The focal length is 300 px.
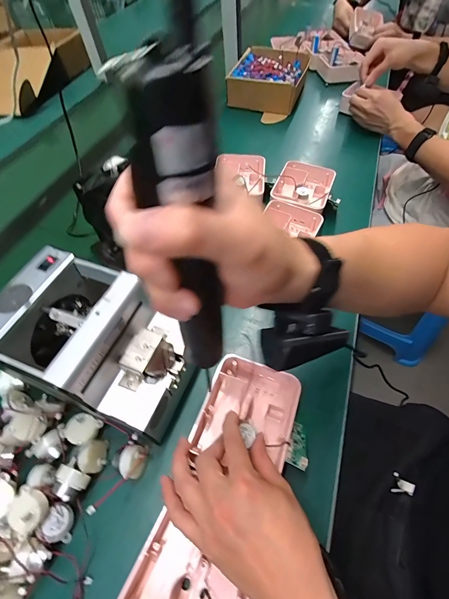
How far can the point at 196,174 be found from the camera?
131 millimetres

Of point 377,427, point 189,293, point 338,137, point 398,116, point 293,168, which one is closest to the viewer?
point 189,293

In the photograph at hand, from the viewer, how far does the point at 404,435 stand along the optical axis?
385mm

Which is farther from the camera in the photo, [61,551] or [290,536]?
[61,551]

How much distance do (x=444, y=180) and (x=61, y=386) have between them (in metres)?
0.769

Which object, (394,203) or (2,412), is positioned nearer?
(2,412)

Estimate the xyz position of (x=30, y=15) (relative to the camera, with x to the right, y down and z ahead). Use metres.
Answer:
(-0.956, -1.402, 1.501)

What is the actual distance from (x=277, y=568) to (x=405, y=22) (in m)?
1.538

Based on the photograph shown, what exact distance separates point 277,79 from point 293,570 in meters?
0.908

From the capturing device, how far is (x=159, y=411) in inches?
12.26

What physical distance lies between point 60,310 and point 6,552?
0.742 ft

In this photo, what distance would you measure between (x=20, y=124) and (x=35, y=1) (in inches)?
49.13

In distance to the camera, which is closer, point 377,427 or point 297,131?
point 377,427

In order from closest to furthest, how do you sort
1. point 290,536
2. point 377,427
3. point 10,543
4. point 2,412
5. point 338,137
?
point 290,536 < point 10,543 < point 2,412 < point 377,427 < point 338,137

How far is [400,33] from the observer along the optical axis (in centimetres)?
96.0

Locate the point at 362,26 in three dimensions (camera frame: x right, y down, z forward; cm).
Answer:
(46.3, -91.3, 98.7)

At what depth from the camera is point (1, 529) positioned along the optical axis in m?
0.287

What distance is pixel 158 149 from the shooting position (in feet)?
0.400

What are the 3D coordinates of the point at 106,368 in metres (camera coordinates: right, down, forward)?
(-0.121, 0.071, 0.312)

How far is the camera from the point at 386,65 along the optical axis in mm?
667

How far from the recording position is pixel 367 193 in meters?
0.715

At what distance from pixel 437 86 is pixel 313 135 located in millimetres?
336

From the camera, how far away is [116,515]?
0.322 meters
